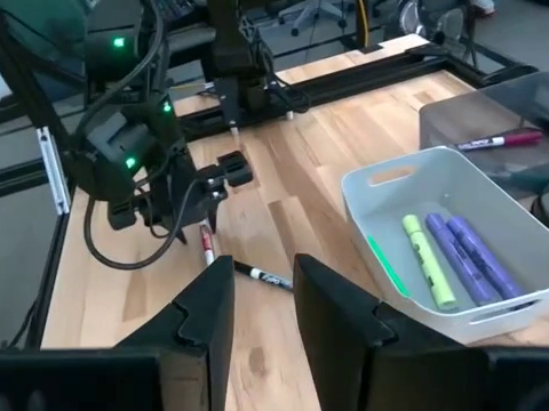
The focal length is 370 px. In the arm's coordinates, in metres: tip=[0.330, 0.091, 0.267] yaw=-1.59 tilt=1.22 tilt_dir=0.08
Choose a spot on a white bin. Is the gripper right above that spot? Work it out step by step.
White bin: at (491, 323)
Spot straight below the gripper: below the image
Gap right in the image ≈ 0.151 m
Gap up in the image ≈ 0.099 m
Image right, in the arm's axes = (cos(yaw), sin(yaw)) = (cos(-1.59), sin(-1.59)) = (-0.019, -1.000)
Image up, in the arm's axes = (-sin(yaw), cos(yaw)) = (1.000, -0.019)
Move = gap right * image right + gap up * image up = 0.151 * (-0.019, -1.000) + 0.099 * (1.000, -0.019) = (0.096, -0.153) m
Target = tip + move = (0.330, 0.091) + (0.096, -0.153) = (0.426, -0.062) m
Length of the move = sqrt(0.096^2 + (-0.153)^2) = 0.181 m
Lined up (within 0.02 m)? 0.181 >= 0.02, so no
